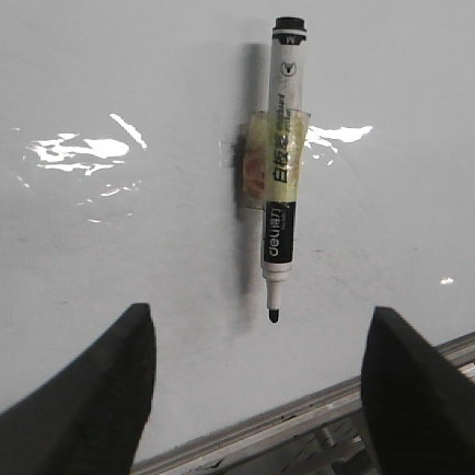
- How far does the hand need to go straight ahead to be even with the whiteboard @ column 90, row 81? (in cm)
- Around 11.5 centimetres.
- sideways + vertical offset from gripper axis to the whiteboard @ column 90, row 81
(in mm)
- Left by 66 millimetres, up by 38 millimetres.
